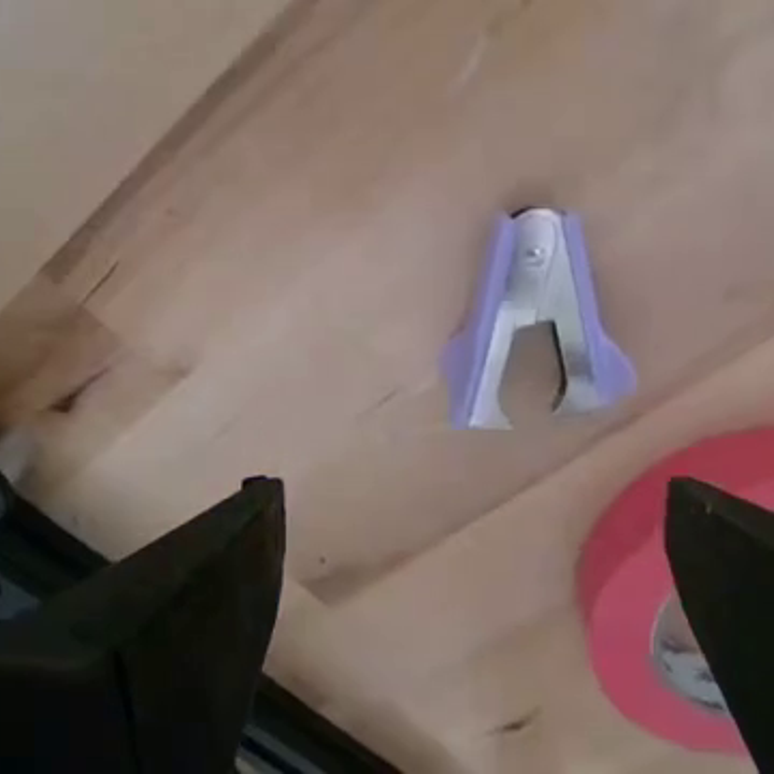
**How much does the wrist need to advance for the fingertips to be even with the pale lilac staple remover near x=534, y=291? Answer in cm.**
The pale lilac staple remover near x=534, y=291: 7.9 cm.

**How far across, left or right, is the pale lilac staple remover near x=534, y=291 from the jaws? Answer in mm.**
Estimate: 19 mm right.

